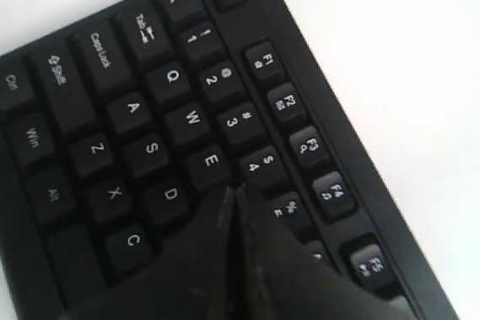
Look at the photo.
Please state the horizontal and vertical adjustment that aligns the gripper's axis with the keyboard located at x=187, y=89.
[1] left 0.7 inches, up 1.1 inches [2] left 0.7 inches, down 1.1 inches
1
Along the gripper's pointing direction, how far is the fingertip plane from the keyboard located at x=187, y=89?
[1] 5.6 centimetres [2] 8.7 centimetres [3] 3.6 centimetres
1
